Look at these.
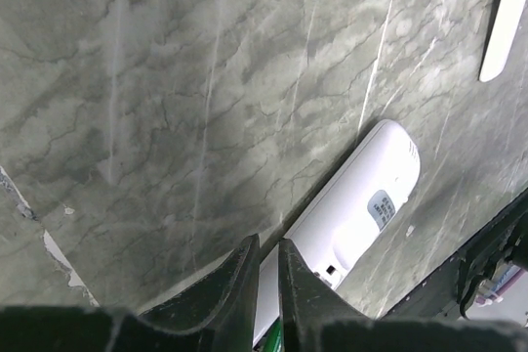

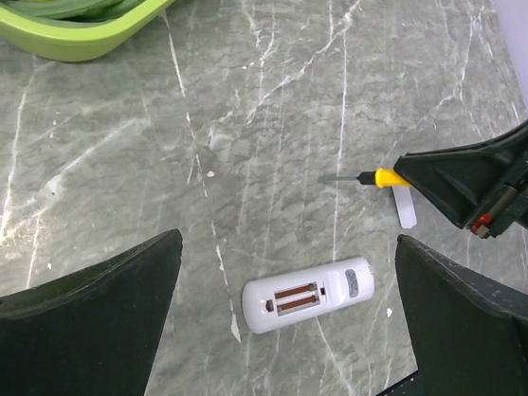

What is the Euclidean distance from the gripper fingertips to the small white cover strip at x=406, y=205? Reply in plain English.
Distance from the fingertips to the small white cover strip at x=406, y=205: 0.328 metres.
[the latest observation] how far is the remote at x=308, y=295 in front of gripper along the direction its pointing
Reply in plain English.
Moving straight along its axis, the tool tip reaches the level of the remote at x=308, y=295 after 0.068 metres.
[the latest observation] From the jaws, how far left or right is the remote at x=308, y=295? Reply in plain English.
The lateral offset of the remote at x=308, y=295 from the gripper fingertips is 0.011 metres to the right.
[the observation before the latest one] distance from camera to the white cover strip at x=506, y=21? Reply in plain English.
The z-distance from the camera to the white cover strip at x=506, y=21 is 0.200 metres.
